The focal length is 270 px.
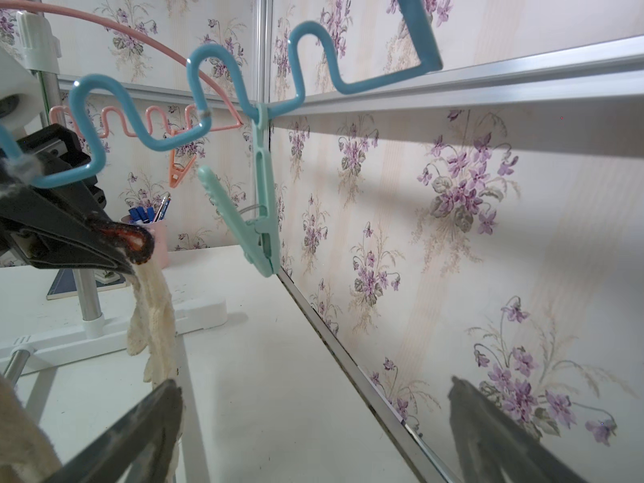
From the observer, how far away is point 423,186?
0.373m

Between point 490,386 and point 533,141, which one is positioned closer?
point 533,141

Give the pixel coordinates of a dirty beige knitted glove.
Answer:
(153,322)

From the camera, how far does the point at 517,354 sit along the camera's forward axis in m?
0.297

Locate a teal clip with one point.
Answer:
(268,217)

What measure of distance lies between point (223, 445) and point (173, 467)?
6.6 centimetres

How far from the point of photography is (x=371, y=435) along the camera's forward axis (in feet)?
1.177

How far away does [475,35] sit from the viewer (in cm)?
29.6

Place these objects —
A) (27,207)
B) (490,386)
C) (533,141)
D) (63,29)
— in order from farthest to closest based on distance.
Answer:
(63,29) > (490,386) > (533,141) > (27,207)

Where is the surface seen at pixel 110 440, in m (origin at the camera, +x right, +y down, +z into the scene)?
(-0.054, 0.047, 0.066)

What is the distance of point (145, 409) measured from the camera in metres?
0.078

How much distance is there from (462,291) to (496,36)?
0.257 meters

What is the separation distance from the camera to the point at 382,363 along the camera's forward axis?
456mm

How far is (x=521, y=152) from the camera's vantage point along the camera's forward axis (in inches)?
10.99

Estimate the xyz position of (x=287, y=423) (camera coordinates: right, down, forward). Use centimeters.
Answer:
(-4.5, 22.1, 35.3)

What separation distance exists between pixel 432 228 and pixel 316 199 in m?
0.299

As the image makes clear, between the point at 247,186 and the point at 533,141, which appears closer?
the point at 533,141

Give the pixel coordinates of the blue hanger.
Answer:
(172, 144)

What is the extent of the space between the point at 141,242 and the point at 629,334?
14.65 inches

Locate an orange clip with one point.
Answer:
[178,173]

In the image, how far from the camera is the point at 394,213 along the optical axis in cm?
42.1
